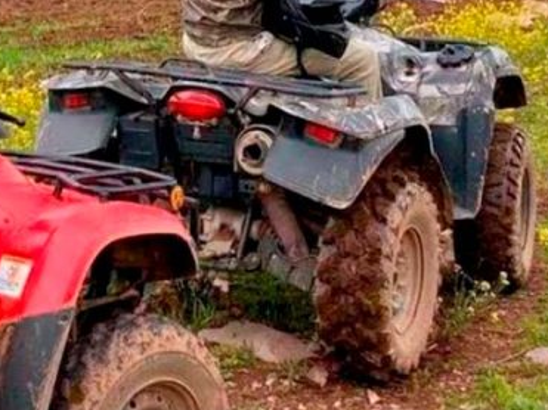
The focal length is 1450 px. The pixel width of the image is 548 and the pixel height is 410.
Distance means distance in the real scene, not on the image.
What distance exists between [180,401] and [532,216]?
13.5ft

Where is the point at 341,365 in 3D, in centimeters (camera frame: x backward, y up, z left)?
(-647, -71, -30)

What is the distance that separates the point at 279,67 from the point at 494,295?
207 cm

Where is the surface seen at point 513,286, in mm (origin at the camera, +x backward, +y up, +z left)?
(-8003, -440, -1282)

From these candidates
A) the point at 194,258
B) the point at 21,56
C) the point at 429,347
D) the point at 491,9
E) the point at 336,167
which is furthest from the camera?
the point at 491,9

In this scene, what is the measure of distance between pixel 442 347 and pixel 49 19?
54.3ft

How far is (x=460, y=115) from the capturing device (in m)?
7.27

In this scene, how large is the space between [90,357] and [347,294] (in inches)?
77.8

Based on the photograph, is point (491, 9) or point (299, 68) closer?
point (299, 68)

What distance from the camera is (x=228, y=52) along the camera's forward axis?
6486 millimetres

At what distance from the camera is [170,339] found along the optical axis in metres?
4.47

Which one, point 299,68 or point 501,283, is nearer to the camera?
point 299,68

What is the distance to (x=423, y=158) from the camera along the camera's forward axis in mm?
6613

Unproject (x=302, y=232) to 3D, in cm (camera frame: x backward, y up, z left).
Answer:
(-635, -12, -12)

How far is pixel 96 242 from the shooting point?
4154 mm

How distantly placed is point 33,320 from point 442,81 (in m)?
3.74

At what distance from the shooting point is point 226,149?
6205 mm

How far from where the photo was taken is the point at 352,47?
658 cm

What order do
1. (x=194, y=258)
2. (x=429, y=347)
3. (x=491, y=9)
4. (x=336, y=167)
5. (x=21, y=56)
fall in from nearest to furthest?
(x=194, y=258) → (x=336, y=167) → (x=429, y=347) → (x=21, y=56) → (x=491, y=9)

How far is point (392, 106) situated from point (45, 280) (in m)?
2.64

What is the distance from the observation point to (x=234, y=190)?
20.9 ft

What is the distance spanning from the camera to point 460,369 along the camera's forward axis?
22.0ft
